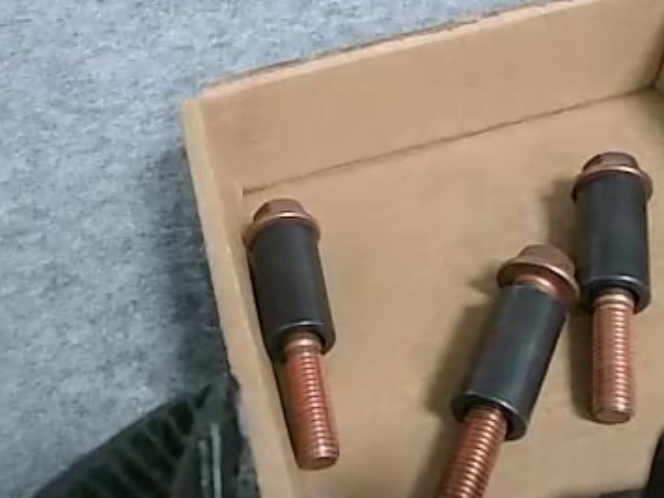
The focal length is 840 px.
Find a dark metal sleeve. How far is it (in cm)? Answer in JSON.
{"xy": [523, 332], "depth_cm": 19.6}
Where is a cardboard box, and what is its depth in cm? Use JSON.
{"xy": [435, 146], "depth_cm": 26.2}
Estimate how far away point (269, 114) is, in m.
0.240
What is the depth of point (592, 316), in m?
0.208
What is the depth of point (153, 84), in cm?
30.4
